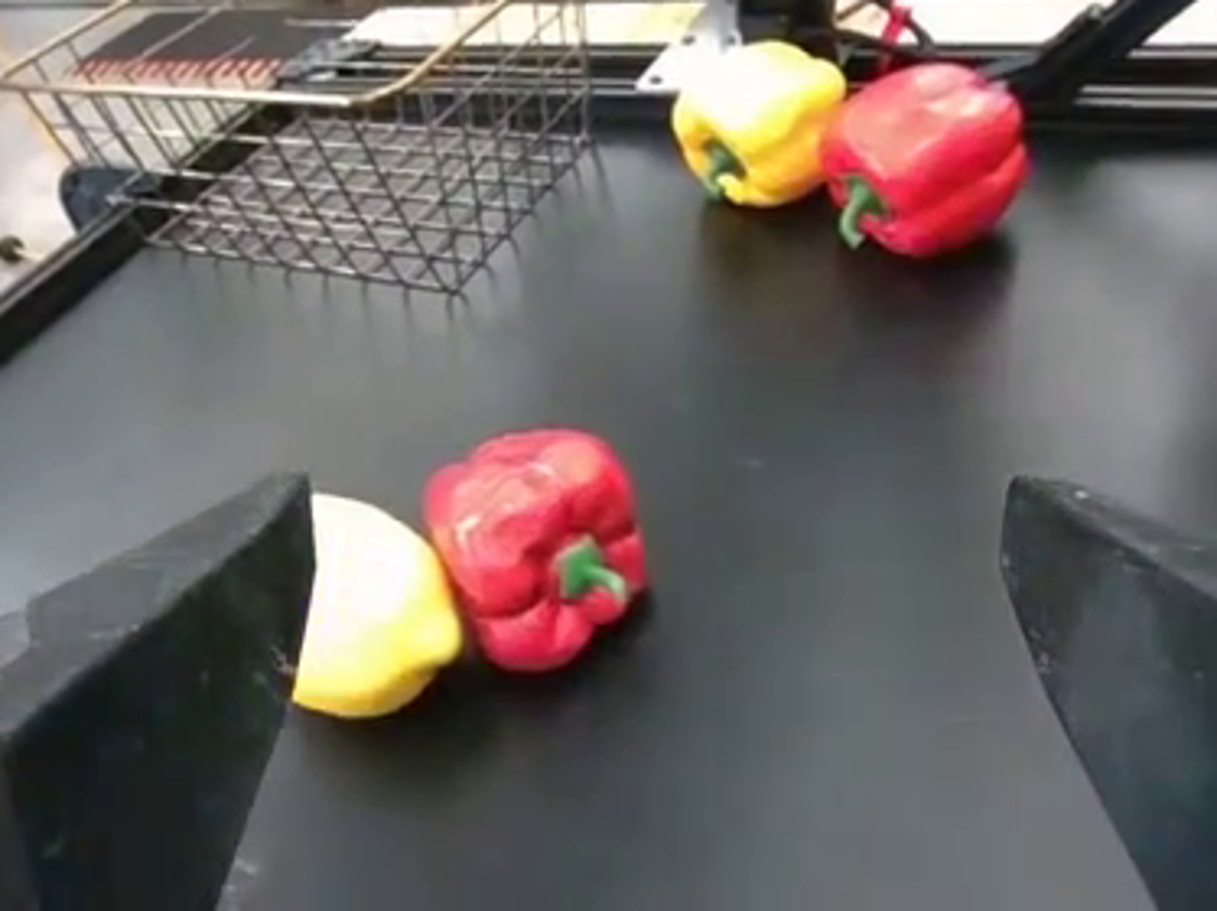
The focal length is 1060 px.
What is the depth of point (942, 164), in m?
0.444
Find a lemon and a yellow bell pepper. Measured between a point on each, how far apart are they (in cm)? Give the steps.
Lemon: pixel (372, 610), depth ~ 32.0 cm
Yellow bell pepper: pixel (756, 115), depth ~ 49.7 cm
Gap in the image plane ~ 23.9 cm
Depth gap = 49.7 - 32.0 = 17.7 cm
Straight-line distance = sqrt(gap in the image plane**2 + depth gap**2) = sqrt(23.9**2 + 17.7**2) = 29.7 cm
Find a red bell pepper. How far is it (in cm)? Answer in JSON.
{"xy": [535, 548], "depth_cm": 32.3}
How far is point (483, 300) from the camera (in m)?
0.527
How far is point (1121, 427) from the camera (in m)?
0.380
